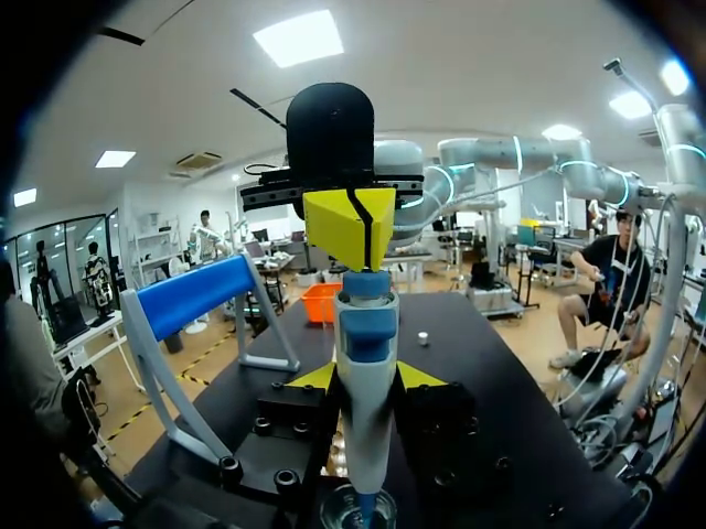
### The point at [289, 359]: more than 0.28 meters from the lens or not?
yes

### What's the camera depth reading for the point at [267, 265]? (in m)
2.04

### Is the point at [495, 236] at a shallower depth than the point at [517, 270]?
yes

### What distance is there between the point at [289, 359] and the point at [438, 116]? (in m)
3.73

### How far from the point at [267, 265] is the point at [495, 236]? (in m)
2.44

